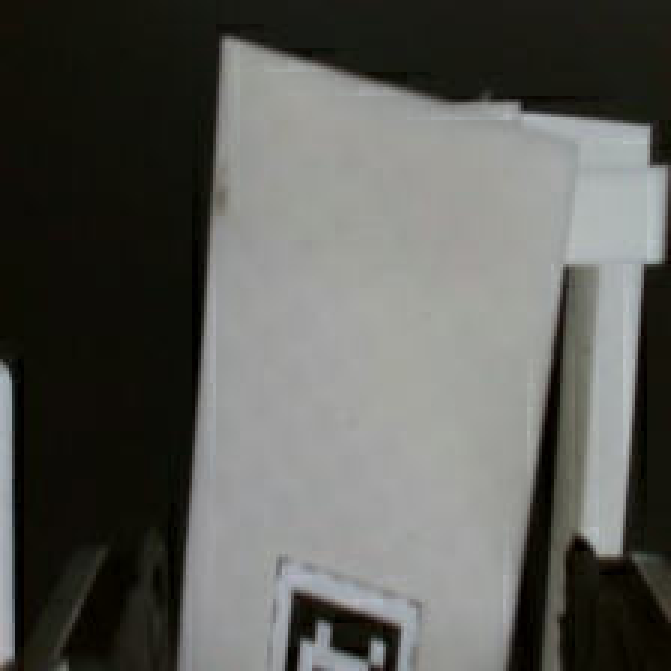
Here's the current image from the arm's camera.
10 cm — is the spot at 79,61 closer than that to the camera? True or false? false
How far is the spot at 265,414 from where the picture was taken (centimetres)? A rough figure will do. Roughly 9 cm from the viewpoint.
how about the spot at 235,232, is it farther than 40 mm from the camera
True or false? true
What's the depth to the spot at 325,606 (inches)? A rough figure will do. Roughly 4 in from the viewpoint.
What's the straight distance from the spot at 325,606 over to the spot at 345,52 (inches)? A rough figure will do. It comes to 7 in.
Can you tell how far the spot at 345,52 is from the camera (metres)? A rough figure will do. The spot at 345,52 sits about 0.24 m away.
